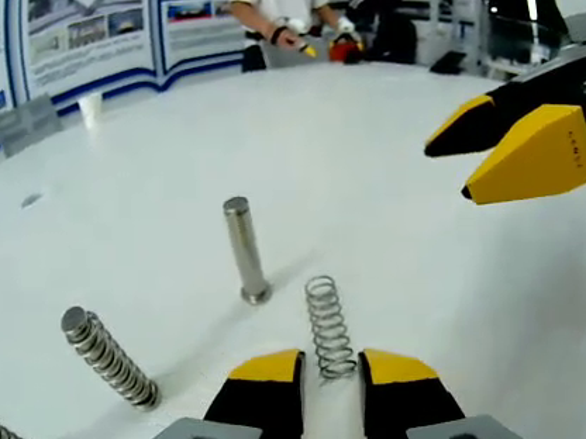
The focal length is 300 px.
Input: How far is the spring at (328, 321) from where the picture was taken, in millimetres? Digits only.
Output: 139
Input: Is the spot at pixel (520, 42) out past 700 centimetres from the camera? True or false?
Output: False.
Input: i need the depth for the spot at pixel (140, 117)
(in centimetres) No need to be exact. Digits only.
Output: 60
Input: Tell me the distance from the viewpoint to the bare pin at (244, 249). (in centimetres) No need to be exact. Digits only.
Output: 14
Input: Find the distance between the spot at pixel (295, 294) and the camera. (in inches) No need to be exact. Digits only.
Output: 6
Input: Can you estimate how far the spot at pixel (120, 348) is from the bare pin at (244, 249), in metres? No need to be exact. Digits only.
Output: 0.07
